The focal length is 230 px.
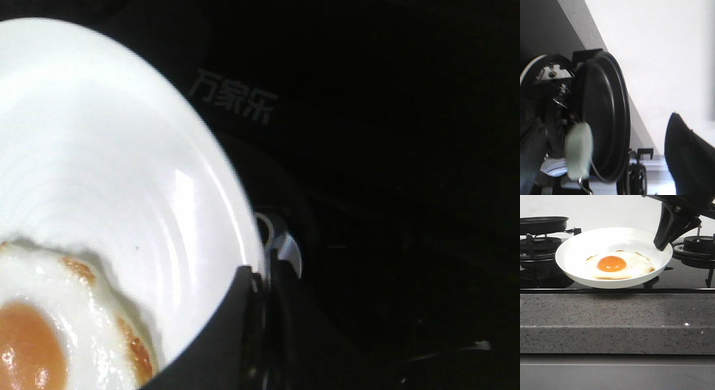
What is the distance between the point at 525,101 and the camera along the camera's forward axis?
0.250m

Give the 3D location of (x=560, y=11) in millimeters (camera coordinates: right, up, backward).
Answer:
(-91, 139, -366)

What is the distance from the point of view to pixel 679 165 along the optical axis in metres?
0.100

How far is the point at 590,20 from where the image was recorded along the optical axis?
485mm

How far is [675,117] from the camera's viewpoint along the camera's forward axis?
0.113m

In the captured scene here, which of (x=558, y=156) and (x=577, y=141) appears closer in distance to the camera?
(x=577, y=141)

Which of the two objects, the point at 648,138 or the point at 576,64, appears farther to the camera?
the point at 648,138

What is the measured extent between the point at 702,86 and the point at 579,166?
0.619 meters

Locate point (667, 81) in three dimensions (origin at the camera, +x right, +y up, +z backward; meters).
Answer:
(0.147, 0.046, -0.679)

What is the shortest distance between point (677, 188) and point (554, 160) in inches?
8.79

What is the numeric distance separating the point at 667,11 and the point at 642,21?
0.183 feet

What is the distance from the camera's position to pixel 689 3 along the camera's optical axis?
1.454 ft

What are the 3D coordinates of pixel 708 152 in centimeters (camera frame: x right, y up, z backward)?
(3.2, -1.9, -8.3)

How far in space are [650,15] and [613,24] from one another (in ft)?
0.271

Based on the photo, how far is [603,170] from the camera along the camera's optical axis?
30.2 cm

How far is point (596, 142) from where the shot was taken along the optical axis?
0.312 meters

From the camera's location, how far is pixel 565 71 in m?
0.338

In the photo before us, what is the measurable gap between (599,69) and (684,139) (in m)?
0.229

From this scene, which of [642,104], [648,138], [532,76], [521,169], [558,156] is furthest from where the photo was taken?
[648,138]

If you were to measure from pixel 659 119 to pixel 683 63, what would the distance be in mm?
343

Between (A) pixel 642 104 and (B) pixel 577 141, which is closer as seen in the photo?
(B) pixel 577 141

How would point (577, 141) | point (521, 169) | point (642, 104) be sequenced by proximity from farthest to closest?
1. point (642, 104)
2. point (577, 141)
3. point (521, 169)

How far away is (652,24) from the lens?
0.496 meters
